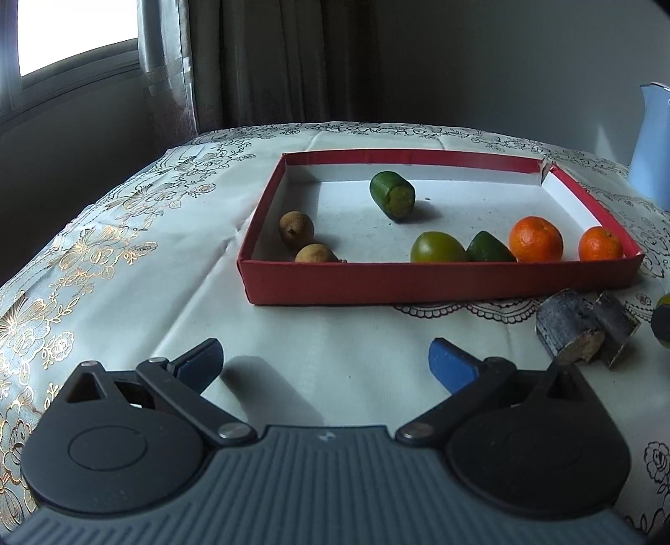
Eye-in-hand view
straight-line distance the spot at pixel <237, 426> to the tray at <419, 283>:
128mm
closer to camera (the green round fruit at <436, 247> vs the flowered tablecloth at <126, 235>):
The green round fruit
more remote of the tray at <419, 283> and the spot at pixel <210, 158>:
The spot at pixel <210, 158>
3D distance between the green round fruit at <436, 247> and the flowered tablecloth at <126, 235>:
286mm
